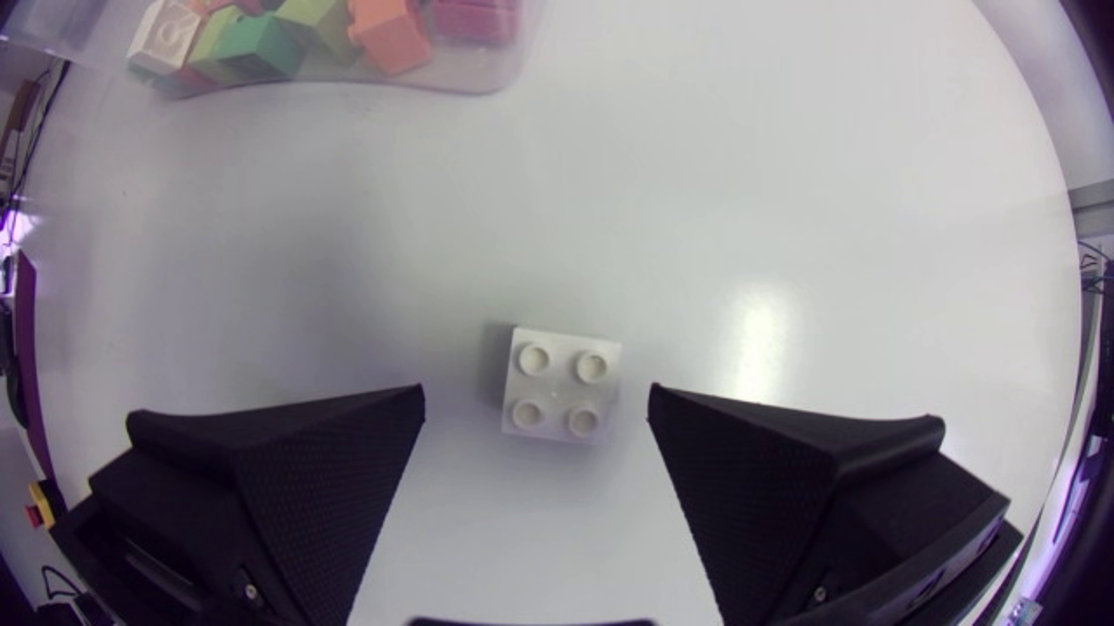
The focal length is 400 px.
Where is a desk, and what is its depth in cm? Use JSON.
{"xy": [836, 207], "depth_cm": 12.8}
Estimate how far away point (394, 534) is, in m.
0.130
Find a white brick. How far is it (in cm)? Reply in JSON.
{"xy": [557, 386], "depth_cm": 11.1}
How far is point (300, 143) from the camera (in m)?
0.137
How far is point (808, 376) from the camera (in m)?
0.126
